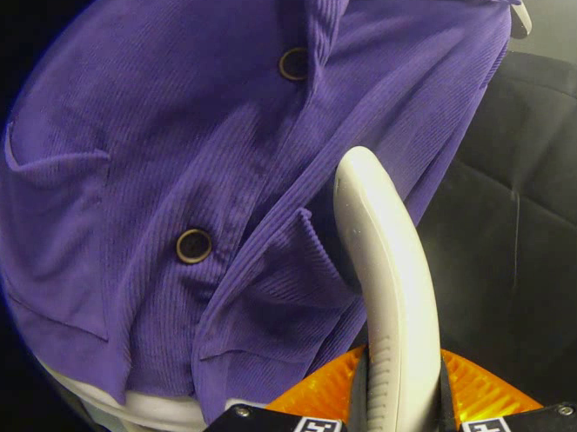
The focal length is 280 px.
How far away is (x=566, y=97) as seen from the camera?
0.42 m

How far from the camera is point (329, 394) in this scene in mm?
89

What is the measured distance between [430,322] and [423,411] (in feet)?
0.15

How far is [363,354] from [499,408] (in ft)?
0.22

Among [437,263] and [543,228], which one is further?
[437,263]

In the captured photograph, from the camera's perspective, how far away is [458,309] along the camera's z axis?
0.50 metres

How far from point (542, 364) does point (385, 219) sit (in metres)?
0.56

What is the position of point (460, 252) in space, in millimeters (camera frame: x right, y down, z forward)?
(372, 93, 537)

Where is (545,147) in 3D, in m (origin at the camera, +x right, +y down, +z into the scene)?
(0.565, -0.202, 0.441)

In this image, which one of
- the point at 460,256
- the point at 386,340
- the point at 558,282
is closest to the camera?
the point at 386,340

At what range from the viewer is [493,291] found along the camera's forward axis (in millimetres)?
450

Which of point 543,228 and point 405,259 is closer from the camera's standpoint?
point 405,259

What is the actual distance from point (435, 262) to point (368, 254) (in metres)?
0.55

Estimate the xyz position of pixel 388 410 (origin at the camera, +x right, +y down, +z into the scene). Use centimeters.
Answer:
(2.8, 8.4, 7.9)

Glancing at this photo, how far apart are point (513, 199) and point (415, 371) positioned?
0.60 m

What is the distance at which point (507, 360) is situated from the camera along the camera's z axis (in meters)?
0.37

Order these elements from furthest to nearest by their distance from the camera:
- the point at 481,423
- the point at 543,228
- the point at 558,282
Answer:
the point at 543,228, the point at 558,282, the point at 481,423

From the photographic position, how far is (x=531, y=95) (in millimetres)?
504

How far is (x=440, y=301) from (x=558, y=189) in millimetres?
401

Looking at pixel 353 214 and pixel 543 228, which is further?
pixel 543 228

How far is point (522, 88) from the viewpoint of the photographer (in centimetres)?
53.1

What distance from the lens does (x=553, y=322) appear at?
32.4cm

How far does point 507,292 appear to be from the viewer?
0.42m
